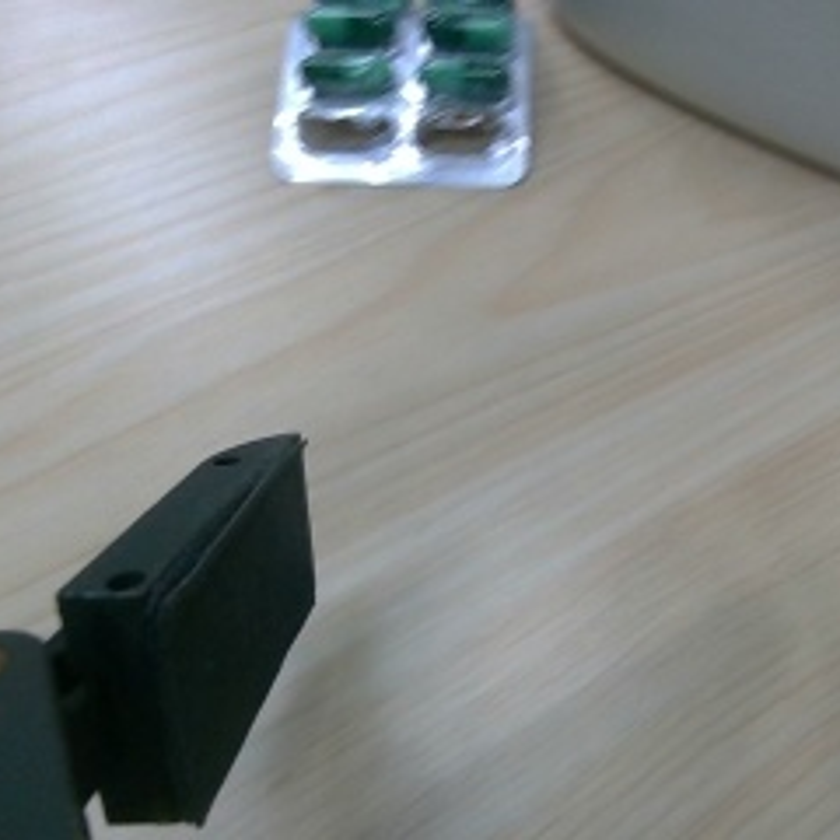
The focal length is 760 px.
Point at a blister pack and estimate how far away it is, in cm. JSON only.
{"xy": [404, 92], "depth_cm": 17.5}
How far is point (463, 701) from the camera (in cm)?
11.4
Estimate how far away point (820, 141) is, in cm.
17.6
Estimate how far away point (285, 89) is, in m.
0.18
